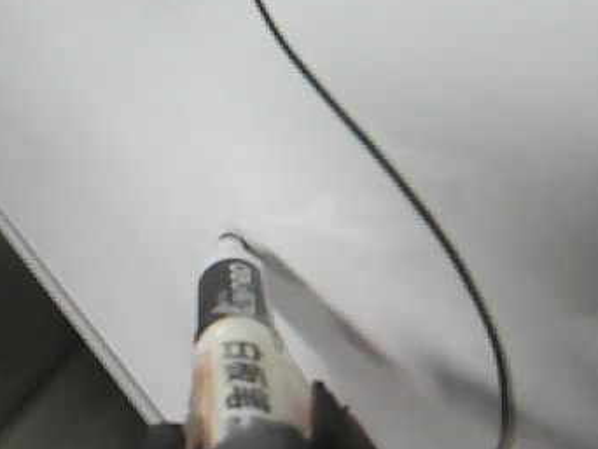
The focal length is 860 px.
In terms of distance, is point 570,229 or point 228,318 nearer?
point 570,229

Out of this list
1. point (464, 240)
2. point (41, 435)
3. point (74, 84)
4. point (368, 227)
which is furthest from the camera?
point (41, 435)

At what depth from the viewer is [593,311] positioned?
127 millimetres

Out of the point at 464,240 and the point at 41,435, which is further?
the point at 41,435

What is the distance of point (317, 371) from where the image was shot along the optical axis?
21.2cm

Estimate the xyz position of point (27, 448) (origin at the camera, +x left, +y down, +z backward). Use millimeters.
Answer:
(392, 323, -1213)

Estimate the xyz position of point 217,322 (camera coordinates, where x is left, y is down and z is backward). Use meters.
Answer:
(0.014, 0.017, -0.147)

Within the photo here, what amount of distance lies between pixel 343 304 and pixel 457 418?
0.034 metres

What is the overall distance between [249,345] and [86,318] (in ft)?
0.867

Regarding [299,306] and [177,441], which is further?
[299,306]

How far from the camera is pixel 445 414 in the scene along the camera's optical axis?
0.173 metres

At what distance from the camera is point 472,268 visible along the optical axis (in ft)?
0.474

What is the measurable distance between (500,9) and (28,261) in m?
0.343

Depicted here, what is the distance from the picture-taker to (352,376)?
199mm

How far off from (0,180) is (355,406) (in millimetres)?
257

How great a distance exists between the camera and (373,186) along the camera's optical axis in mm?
157

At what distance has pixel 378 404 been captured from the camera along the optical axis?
195 millimetres

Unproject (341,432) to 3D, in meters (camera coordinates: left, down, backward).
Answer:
(-0.005, 0.025, -0.105)

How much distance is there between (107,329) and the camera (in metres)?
0.359

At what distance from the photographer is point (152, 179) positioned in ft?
0.793

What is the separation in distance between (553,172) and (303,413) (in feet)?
0.156

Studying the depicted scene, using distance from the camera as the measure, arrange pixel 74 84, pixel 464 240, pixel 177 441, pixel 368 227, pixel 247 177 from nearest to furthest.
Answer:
1. pixel 177 441
2. pixel 464 240
3. pixel 368 227
4. pixel 247 177
5. pixel 74 84

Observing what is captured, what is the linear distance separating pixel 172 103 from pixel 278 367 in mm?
98
